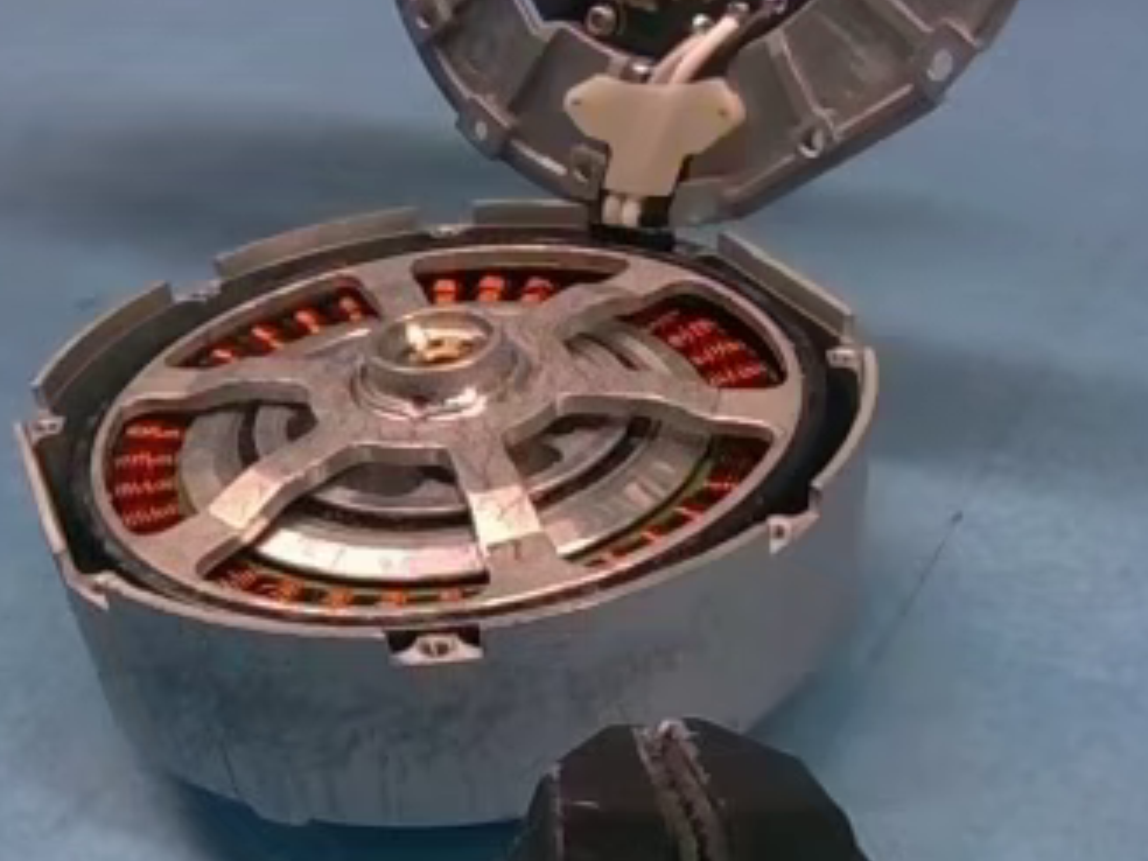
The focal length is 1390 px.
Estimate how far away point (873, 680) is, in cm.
17.3
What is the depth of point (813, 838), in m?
0.080
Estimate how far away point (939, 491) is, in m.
0.200
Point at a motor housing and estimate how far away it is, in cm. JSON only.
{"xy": [442, 708], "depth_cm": 13.5}
